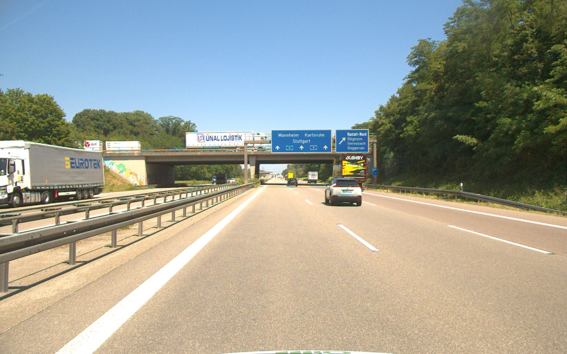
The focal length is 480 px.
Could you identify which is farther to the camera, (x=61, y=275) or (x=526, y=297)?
(x=61, y=275)

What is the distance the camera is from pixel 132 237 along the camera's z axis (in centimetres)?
1197

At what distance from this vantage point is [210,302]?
579 cm

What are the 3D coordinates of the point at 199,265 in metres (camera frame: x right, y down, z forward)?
(-1.53, 1.50, 8.19)

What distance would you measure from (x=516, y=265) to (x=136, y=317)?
22.0 ft

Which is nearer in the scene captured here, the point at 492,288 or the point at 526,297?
the point at 526,297

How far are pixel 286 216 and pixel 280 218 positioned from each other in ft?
2.98

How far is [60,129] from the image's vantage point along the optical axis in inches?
3077

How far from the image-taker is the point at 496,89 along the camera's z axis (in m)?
35.8

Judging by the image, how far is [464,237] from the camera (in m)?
12.6

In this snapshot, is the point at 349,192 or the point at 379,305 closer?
the point at 379,305

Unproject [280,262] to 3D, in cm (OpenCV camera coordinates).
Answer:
(-14, 153, 871)

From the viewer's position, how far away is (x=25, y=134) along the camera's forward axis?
75816mm

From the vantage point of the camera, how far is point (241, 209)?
902 inches

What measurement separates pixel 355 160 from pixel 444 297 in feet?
139

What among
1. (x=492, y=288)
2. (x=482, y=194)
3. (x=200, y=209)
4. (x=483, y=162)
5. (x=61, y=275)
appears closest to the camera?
(x=492, y=288)

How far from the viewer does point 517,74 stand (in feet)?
121

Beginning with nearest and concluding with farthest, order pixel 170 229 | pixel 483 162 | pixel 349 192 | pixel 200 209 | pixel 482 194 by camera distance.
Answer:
pixel 170 229, pixel 200 209, pixel 349 192, pixel 482 194, pixel 483 162

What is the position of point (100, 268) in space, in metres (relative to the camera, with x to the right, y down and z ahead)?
(-3.13, 1.49, 7.96)

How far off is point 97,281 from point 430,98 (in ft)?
191

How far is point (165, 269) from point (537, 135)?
2907 cm

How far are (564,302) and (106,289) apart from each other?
236 inches

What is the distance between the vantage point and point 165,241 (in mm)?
11178
